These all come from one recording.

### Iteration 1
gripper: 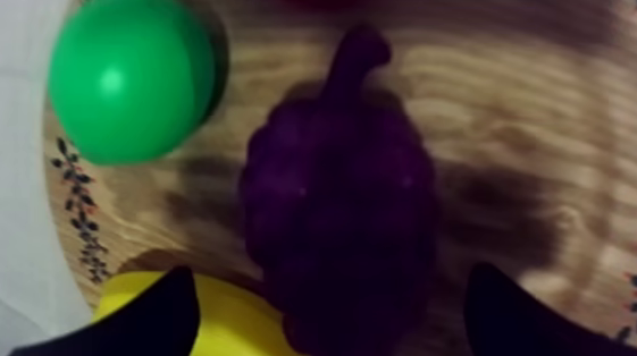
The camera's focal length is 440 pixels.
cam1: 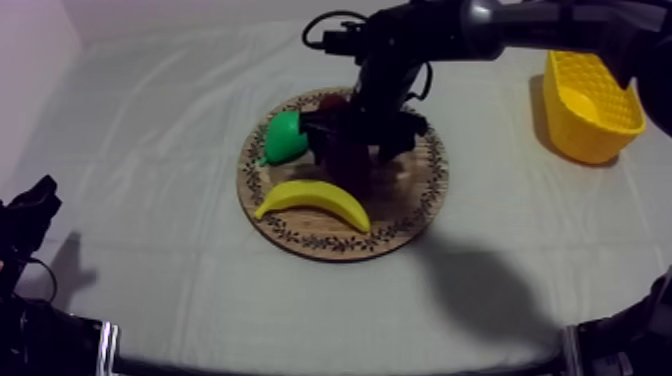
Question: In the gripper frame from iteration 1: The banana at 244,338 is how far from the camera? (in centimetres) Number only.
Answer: 16


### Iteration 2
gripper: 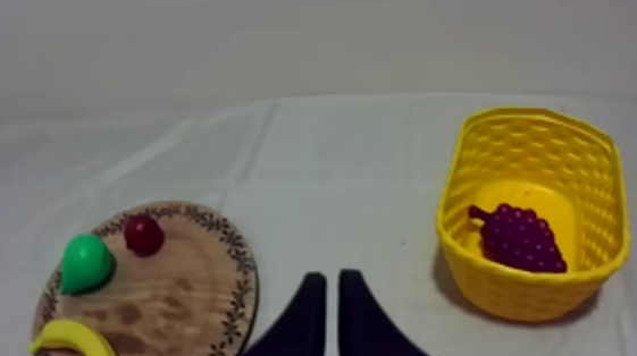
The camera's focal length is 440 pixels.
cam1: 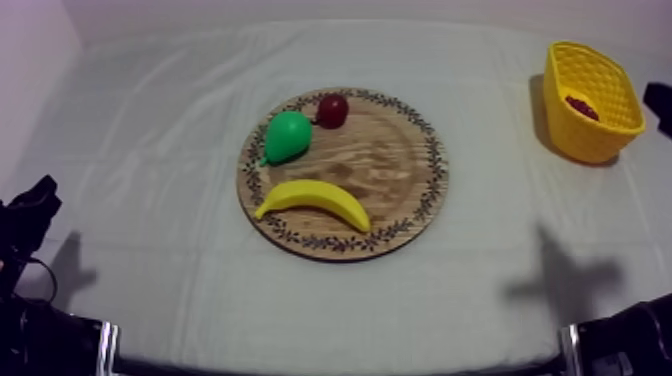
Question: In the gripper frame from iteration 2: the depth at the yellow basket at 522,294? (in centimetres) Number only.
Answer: 33

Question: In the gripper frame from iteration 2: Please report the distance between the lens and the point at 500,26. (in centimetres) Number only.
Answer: 57

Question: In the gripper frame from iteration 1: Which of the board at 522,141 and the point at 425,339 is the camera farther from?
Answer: point at 425,339

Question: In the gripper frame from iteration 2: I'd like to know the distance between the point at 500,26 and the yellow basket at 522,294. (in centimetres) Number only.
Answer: 41

